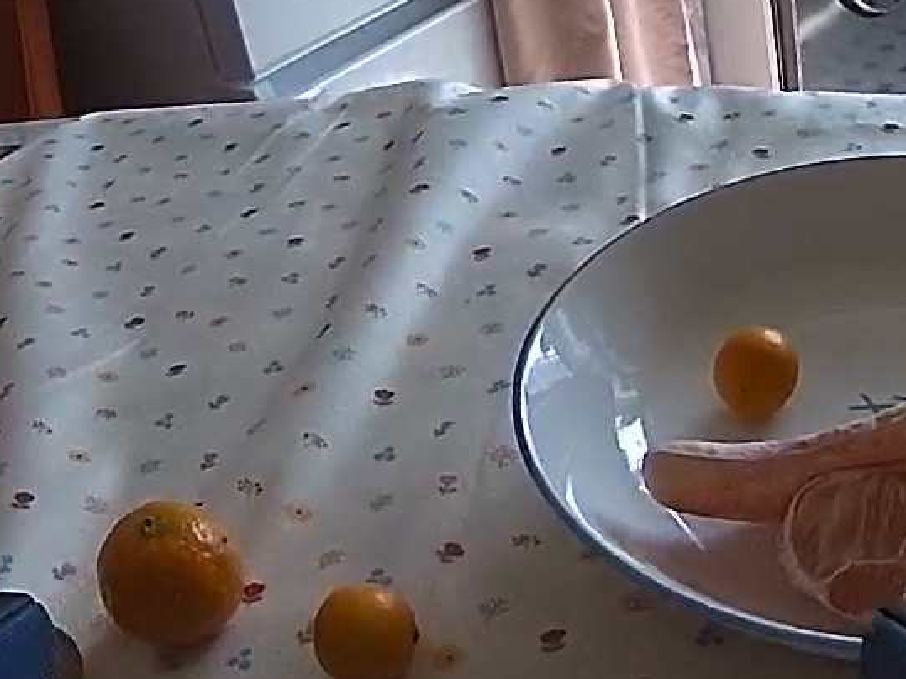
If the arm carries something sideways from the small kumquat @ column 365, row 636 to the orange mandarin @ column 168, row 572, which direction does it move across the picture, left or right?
Left
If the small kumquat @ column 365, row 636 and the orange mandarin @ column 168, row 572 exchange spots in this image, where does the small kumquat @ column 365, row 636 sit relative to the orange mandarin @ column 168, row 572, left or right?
Left
